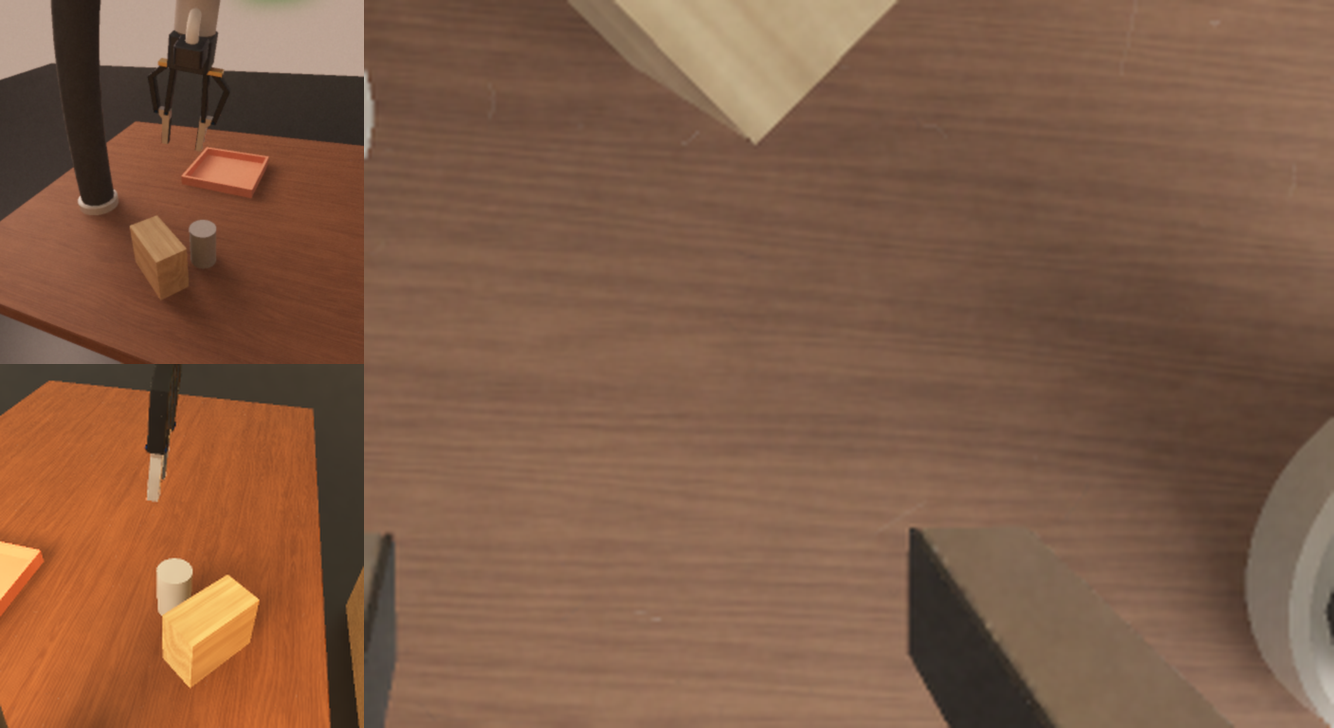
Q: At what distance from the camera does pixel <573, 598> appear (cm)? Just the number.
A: 39.2
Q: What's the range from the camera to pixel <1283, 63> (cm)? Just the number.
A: 41.0
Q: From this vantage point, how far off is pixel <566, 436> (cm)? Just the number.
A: 38.0
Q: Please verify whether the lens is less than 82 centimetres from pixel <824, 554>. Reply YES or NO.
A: YES
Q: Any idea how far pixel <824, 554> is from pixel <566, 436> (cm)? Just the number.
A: 6.6
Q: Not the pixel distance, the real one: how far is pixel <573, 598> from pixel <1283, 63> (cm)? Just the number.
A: 19.2
